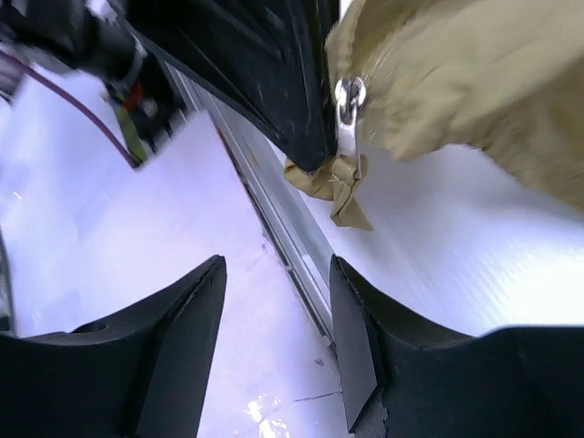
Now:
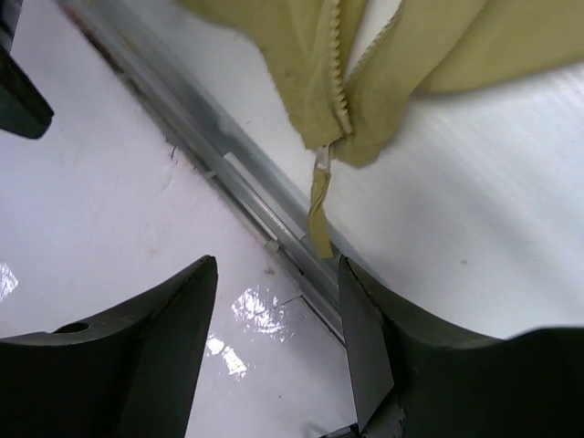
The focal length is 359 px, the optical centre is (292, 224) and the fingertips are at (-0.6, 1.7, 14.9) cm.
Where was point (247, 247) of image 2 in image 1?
[305, 336]
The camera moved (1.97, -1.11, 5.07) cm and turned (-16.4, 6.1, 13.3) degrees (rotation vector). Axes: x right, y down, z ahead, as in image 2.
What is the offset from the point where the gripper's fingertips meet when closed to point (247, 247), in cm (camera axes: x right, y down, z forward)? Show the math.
In image 1: (305, 336)
Lens distortion: small
With the camera's turn undone = (305, 336) rotated by (16.4, -6.1, -13.3) degrees = (280, 229)
Disparity in x = 280 - 247 = 33 px
Pixels from centre = 280 - 292 = -12 px
Depth = (focal length * move right - pixels from centre * move ahead) / disparity = (359 * 1.97 - (-12) * 5.07) / 33 = (707.23 - (-60.84)) / 33 = 768.07 / 33 = 23.3 cm
Right of the camera = (x - centre x) * depth / focal length = (247 - 292) * 23.3 / 359 = -2.9 cm
Down from the camera = (y - centre y) * depth / focal length = (247 - 224) * 23.3 / 359 = 1.5 cm
From the fingertips = (right, down, depth) - fingertips = (-2.9, 1.5, 23.3) - (-0.6, 1.7, 14.9) = (-2.3, -0.2, 8.4) cm
Would the fingertips close on that exact spot? no
